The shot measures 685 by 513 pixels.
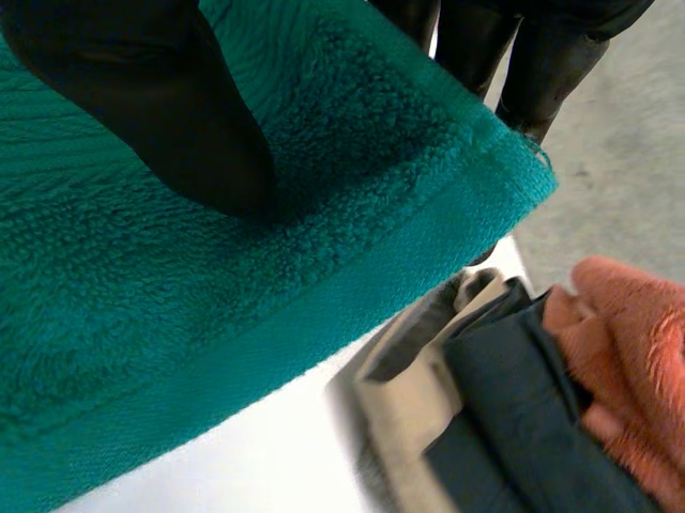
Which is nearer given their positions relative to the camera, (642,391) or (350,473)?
(642,391)

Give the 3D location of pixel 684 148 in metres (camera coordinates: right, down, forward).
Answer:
(0.385, -0.117, 0.465)

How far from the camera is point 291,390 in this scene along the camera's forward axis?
212mm

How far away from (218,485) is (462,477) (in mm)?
105

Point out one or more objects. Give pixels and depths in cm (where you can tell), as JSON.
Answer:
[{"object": "dark cloth", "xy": [524, 428], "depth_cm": 17.9}, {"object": "orange cloth", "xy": [632, 363], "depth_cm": 16.8}, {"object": "towel", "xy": [215, 322]}]

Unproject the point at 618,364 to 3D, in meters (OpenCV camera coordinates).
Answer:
(0.118, 0.048, 0.177)

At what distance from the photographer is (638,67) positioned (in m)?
0.467

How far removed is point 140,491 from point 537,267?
0.566m

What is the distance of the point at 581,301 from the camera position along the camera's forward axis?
0.690ft

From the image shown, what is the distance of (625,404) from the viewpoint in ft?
0.566

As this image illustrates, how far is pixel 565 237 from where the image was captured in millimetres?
559

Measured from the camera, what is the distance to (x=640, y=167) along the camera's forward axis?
0.492 metres

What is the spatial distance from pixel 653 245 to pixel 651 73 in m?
0.199

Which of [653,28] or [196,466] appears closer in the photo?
[196,466]

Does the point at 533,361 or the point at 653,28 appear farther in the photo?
the point at 653,28

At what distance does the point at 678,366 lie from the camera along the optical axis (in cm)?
15.5

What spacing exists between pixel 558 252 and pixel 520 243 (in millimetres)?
49

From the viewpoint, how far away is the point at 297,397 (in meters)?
0.213
